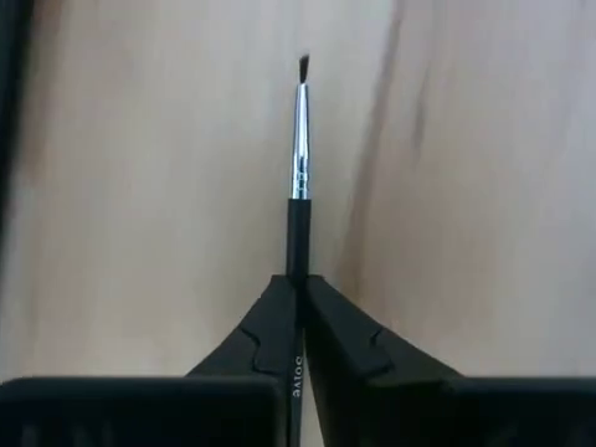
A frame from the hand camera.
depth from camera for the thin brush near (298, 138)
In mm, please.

~98 mm

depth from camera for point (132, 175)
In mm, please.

~99 mm

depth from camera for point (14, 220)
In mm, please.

~100 mm

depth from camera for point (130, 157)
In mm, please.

~99 mm

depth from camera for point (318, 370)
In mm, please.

~85 mm

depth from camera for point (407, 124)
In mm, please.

~98 mm

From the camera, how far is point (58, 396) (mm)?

~33 mm

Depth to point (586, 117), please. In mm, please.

~99 mm

